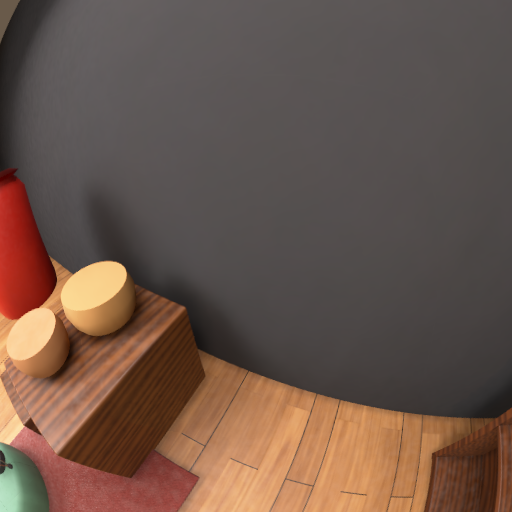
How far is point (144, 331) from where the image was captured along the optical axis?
70.3 cm

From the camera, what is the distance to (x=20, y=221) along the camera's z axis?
22.78 inches

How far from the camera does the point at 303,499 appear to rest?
57.1 centimetres

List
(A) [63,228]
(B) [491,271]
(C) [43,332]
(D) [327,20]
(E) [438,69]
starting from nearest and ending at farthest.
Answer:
(E) [438,69]
(D) [327,20]
(B) [491,271]
(C) [43,332]
(A) [63,228]

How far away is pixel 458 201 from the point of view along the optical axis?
0.398 metres

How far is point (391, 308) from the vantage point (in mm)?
623

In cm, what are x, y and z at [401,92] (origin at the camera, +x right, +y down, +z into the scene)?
(31.5, -35.4, 34.4)

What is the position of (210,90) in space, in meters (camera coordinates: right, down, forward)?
(-0.123, -0.448, 0.509)

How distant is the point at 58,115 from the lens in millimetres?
798

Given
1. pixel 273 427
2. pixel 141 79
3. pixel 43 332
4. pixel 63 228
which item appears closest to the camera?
pixel 43 332

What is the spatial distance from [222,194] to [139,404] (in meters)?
0.767

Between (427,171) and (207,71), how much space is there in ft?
2.006

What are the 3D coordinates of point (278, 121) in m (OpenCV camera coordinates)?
(0.054, -0.326, 0.496)

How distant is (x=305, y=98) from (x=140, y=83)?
0.560 meters

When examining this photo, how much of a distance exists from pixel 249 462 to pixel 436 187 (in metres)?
1.202

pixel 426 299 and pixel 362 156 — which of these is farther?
pixel 426 299

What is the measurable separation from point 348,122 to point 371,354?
778 mm

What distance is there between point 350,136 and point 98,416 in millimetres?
995

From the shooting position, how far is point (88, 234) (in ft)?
3.901

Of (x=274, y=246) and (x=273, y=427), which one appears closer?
(x=274, y=246)

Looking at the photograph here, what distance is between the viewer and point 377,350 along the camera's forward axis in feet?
2.390

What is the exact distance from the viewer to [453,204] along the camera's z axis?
1.340 ft

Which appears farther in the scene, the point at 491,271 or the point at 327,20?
the point at 491,271
